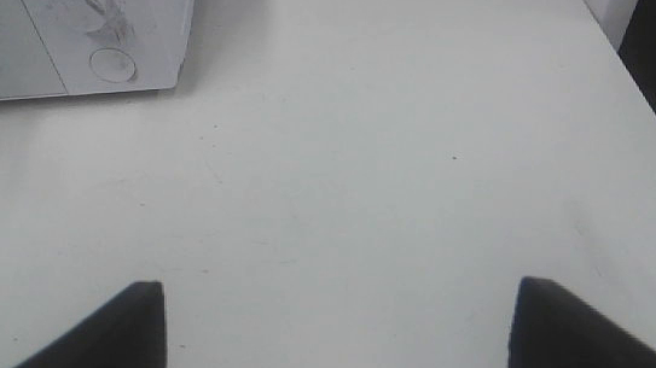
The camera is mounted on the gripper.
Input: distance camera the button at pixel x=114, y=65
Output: 50.3 cm
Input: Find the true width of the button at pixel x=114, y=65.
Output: 3.5 cm
